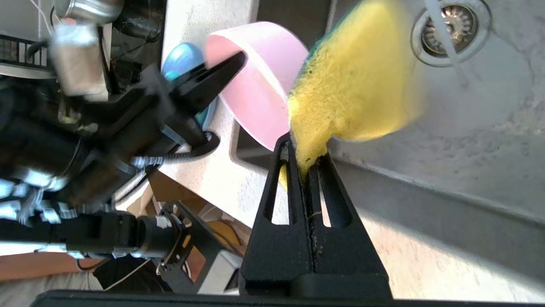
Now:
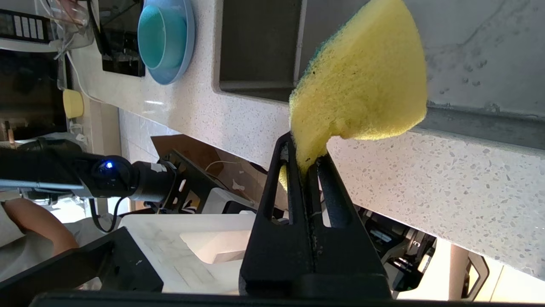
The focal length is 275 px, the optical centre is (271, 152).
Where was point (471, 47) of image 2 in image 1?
[483, 144]
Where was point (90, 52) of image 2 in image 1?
[95, 86]
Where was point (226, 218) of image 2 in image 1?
hidden
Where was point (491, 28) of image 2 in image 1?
[501, 131]
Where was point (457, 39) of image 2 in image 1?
[469, 134]
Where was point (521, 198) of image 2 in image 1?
out of view
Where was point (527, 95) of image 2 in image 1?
[535, 200]
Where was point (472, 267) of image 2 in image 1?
out of view
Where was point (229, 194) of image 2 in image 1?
[237, 259]
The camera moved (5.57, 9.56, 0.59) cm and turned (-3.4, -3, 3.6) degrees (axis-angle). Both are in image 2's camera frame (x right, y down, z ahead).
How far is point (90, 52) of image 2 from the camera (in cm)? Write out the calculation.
Same point in image 1: (95, 86)
Lens distortion: small
Without the rotation = (95, 86) rotated by (3.4, 3, -3.6) degrees = (108, 82)
Shift in y = 82 − 52 = 30 px
Pixels from centre = 82 − 152 = -70 px
Depth = (focal length × move down − pixels from centre × move ahead) ÷ shift = (275 × 9.56 − (-70) × 0.59) ÷ 30 = (2629 − (-41.3)) ÷ 30 = 2670.3 ÷ 30 = 89.0 cm
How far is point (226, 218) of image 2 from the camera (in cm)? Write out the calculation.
Same point in image 1: hidden, so can't triangulate
Depth by eye ≈ 42.2 cm
